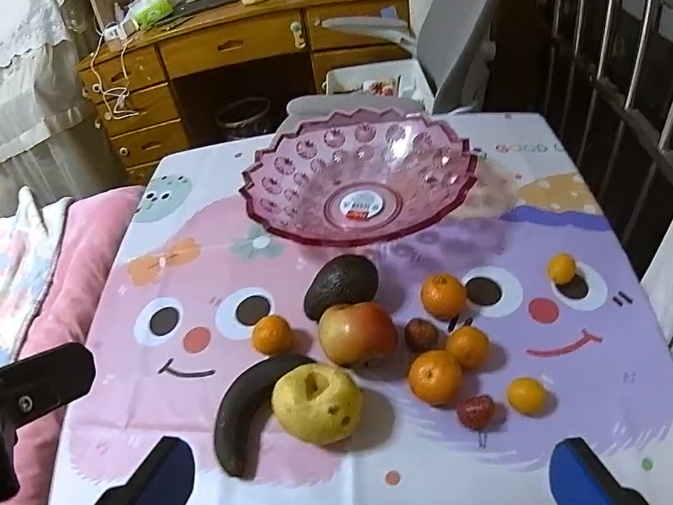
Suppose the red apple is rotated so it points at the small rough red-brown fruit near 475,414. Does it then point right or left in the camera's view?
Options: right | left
right
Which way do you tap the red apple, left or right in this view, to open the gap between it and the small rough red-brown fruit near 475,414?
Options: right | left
left
